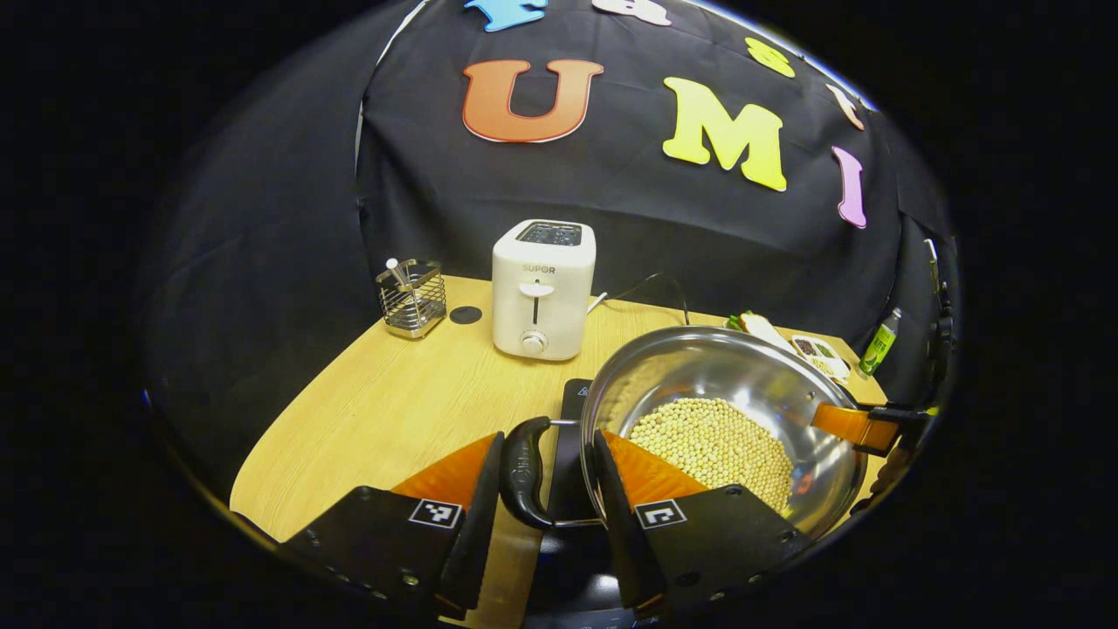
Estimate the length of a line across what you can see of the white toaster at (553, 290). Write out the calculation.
Actual size ≈ 11.3 cm
Edges: (492, 284), (590, 294)
Apparent size = √((590 - 492)² + (294 - 284)²) = 99 px
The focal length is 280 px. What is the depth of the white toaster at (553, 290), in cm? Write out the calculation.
Distance = focal length × actual size / apparent size = 280 × 11.3 / 99 = 32.0 cm
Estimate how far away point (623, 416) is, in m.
0.214
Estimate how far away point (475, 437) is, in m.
0.246
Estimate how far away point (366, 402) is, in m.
0.252
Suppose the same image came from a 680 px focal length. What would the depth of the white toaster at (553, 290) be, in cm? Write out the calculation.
Distance = focal length × actual size / apparent size = 680 × 11.3 / 99 = 77.6 cm
